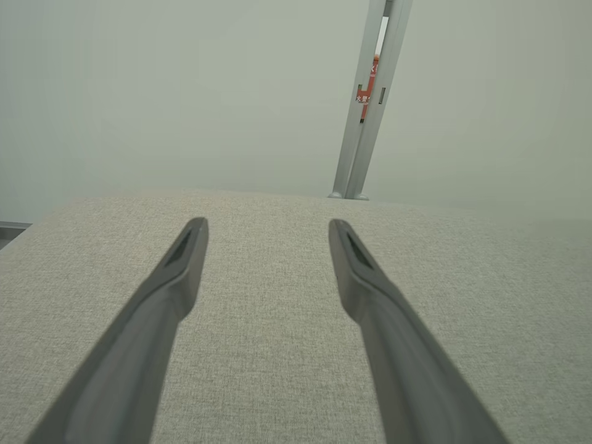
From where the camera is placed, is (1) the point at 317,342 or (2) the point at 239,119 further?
(2) the point at 239,119

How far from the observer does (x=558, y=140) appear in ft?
2.521

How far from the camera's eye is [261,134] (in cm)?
69.5

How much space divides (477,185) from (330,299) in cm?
70.8

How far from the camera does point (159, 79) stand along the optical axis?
61.0cm

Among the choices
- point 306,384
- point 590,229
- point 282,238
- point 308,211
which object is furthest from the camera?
point 590,229

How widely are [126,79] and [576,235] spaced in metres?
0.851

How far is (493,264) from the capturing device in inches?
14.07

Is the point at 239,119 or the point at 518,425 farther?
the point at 239,119

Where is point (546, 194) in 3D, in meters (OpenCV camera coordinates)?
(0.655, -0.073, 0.845)

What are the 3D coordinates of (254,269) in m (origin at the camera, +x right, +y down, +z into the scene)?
(-0.041, 0.046, 0.295)

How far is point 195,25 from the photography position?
56.6 centimetres

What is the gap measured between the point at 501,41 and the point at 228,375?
80.2 centimetres

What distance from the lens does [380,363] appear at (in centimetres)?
7.0

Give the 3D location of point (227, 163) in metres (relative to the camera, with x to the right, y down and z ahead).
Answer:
(-0.169, -0.145, 0.724)

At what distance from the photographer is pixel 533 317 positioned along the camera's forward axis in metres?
0.293

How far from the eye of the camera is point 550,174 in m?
0.816

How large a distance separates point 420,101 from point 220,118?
0.451 meters

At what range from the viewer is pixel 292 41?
1.975 ft

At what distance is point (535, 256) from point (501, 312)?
0.479ft

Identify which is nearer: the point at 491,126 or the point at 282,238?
the point at 282,238

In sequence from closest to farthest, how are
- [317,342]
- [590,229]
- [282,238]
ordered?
1. [317,342]
2. [282,238]
3. [590,229]

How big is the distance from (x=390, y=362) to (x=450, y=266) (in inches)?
12.23
